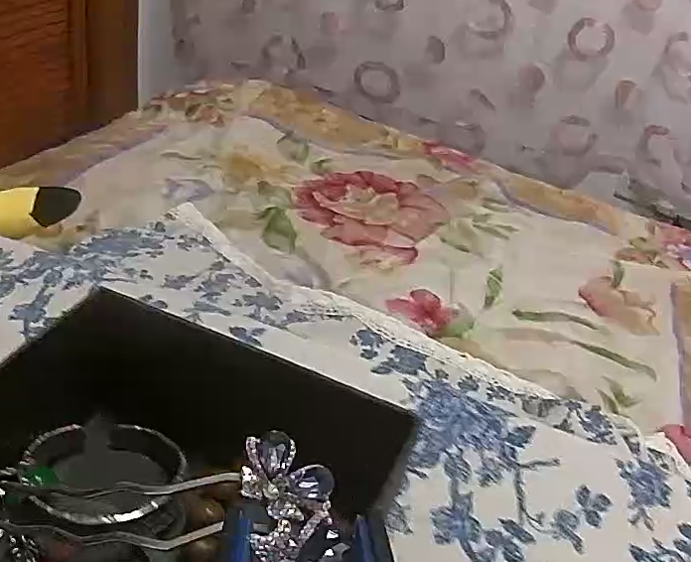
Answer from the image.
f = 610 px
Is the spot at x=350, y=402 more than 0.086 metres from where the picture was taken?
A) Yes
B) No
A
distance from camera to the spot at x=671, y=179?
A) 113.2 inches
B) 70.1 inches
B
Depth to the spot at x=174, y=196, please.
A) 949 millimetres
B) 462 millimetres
A
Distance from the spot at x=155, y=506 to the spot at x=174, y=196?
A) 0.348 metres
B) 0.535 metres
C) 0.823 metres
C
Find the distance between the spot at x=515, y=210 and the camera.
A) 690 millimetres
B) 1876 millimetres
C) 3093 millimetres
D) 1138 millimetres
D
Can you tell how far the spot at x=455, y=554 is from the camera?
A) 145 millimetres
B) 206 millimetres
B
